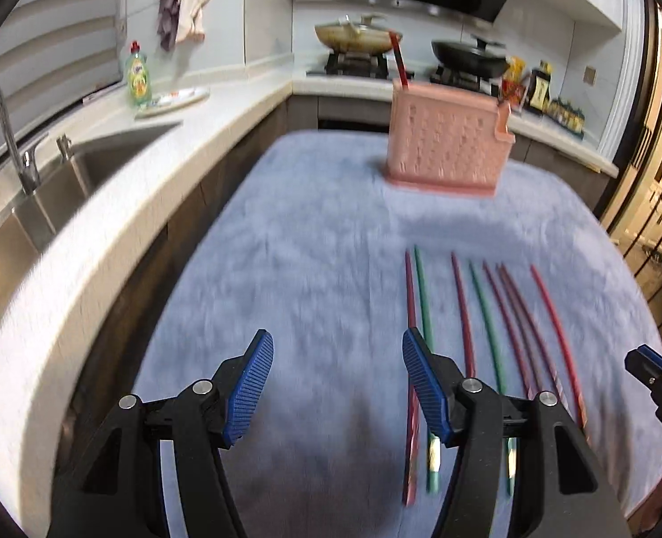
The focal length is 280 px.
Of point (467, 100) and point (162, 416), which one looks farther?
point (467, 100)

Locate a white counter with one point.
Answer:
(90, 220)

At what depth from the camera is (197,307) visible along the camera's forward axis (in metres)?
0.230

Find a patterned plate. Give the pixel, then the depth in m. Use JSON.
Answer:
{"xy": [174, 100], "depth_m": 0.505}

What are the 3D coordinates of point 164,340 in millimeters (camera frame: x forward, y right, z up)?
(204, -146, -64)

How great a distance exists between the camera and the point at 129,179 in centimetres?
25.5

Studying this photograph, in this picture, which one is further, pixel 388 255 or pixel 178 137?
pixel 178 137

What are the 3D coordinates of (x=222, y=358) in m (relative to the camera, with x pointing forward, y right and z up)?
(0.200, -0.087, -0.072)

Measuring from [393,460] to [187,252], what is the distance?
34.7cm

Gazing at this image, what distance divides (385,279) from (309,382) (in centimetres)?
12.2

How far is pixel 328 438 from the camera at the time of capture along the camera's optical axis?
163mm

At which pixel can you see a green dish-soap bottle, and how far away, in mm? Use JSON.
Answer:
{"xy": [138, 75], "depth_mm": 512}

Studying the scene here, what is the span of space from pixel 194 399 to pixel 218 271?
20.6 centimetres

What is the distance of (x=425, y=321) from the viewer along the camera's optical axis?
0.747 feet

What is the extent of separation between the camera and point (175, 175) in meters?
0.266

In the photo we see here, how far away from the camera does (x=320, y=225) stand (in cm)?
31.0

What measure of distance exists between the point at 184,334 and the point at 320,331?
0.393 ft

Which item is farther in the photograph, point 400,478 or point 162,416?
point 400,478

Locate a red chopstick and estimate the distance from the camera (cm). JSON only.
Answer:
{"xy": [400, 62], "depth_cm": 23.5}

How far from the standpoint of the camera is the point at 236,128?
1.298 ft

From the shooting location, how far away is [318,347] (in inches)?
8.32

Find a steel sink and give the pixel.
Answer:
[63,180]
